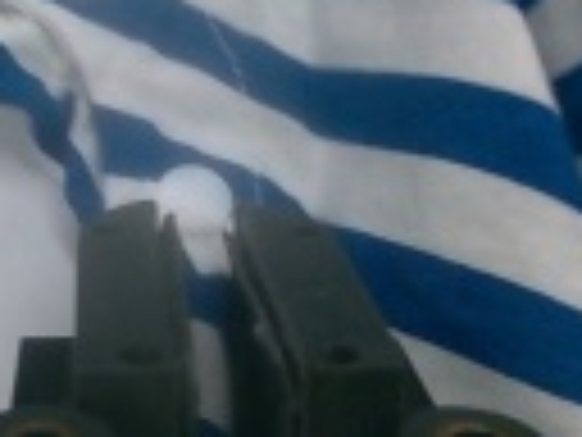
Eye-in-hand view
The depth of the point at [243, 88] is 120 millimeters.
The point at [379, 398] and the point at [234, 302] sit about 22 millimeters from each other.
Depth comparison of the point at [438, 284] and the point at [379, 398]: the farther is the point at [438, 284].
